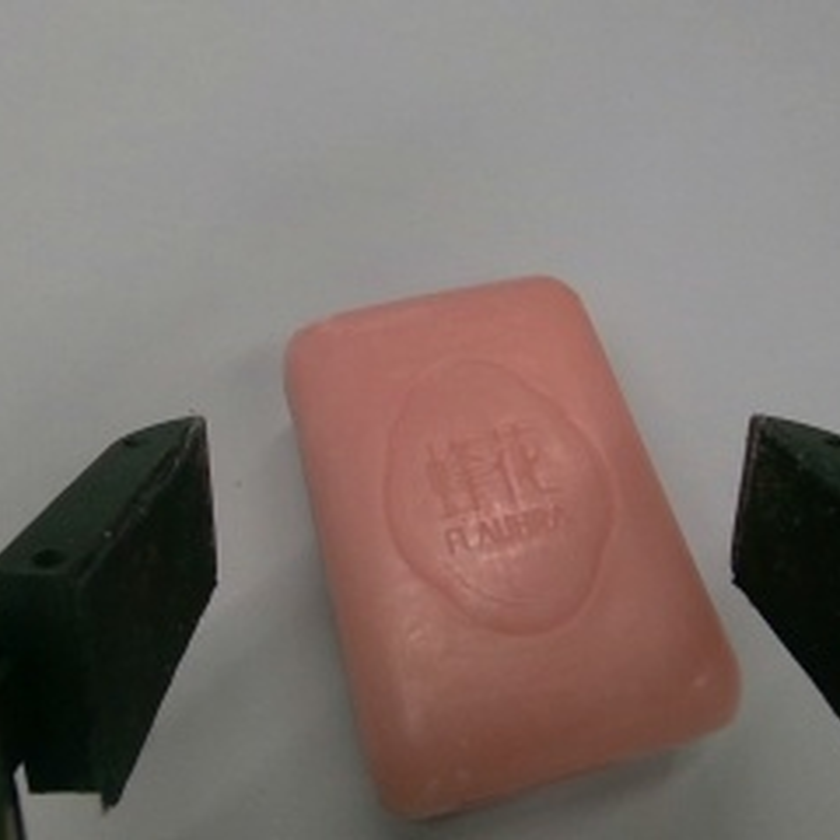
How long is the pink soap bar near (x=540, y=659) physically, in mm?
around 72 mm
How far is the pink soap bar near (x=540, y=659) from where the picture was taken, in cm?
around 9.9 cm
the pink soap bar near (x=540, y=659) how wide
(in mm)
around 50 mm
